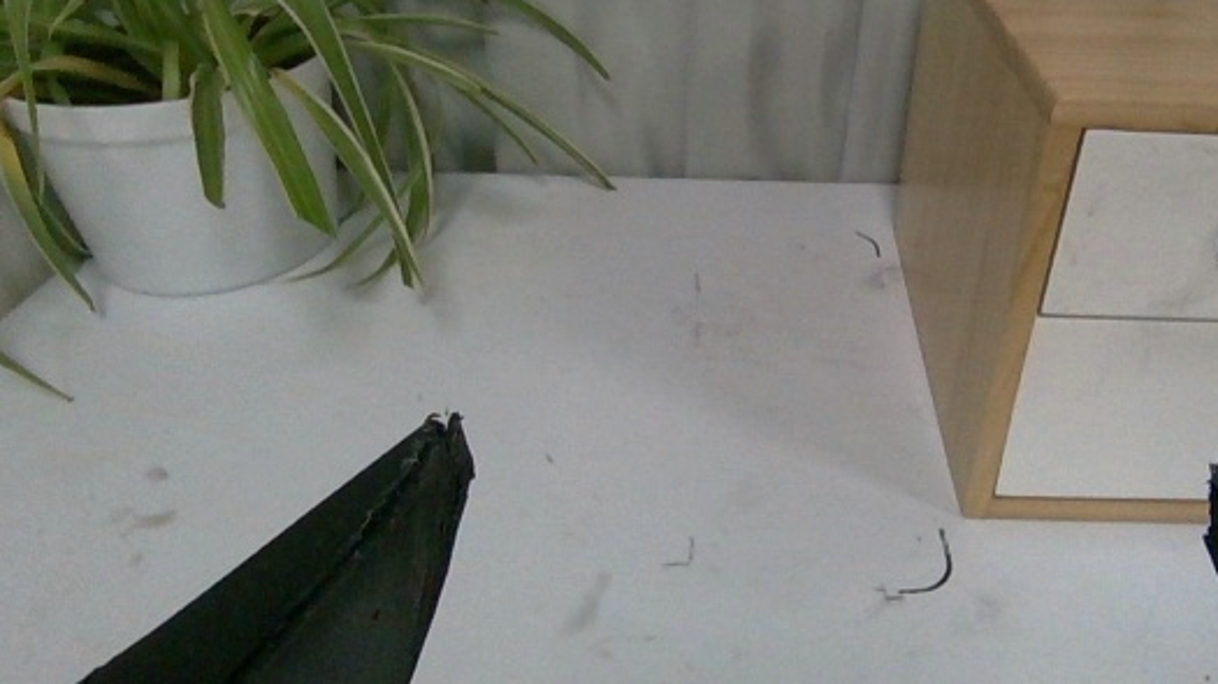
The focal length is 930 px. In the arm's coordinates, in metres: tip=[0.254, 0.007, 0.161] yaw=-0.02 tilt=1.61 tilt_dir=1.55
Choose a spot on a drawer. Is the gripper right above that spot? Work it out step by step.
Drawer: at (1151, 202)
Spot straight below the gripper: below the image
Error right in the image: about 0.143 m
Error up in the image: about 0.222 m
Image right, in the arm's axes = (cos(yaw), sin(yaw)) = (cos(-0.02), sin(-0.02)) = (1.000, -0.020)
Image up, in the arm's axes = (-sin(yaw), cos(yaw)) = (0.020, 1.000)
Move = error right * image right + error up * image up = 0.143 * (1.000, -0.020) + 0.222 * (0.020, 1.000) = (0.147, 0.219) m
New position = tip + move = (0.254, 0.007) + (0.147, 0.219) = (0.401, 0.226) m
Length of the move = sqrt(0.147^2 + 0.219^2) = 0.264 m
Lined up (within 0.02 m)? 0.264 >= 0.02, so no
